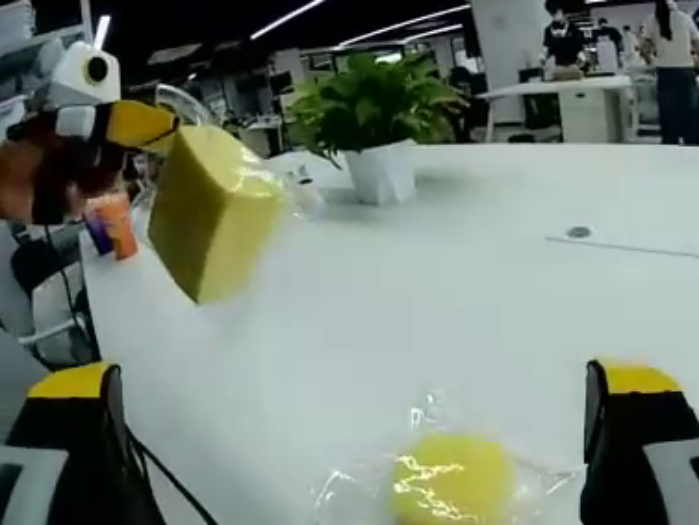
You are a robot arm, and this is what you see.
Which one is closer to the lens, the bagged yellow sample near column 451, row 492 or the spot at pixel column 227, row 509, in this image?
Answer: bagged yellow sample near column 451, row 492
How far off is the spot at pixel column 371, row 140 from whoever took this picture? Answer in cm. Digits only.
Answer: 76.6
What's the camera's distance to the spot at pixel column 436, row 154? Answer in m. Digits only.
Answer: 1.170
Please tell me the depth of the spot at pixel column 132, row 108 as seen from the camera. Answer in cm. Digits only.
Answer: 20.4
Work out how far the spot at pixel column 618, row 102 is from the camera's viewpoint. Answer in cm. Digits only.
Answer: 245.4
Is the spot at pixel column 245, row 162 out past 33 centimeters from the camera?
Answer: No
